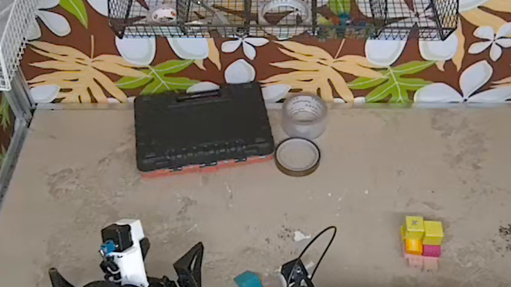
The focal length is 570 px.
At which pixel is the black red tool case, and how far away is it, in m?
(187, 131), 1.130 m
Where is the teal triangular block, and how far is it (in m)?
(252, 285), 0.960 m
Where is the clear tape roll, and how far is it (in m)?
(304, 114), 1.212 m
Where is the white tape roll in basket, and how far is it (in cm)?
(281, 10), 100.8 cm
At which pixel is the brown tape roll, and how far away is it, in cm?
(298, 156), 114.2 cm
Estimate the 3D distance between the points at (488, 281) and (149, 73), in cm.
78.0
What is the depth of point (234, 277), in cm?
97.1
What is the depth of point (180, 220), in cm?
104.6
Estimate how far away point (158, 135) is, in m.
1.11
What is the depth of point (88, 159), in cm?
114.3
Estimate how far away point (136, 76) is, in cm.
121.1
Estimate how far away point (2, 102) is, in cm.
120.2
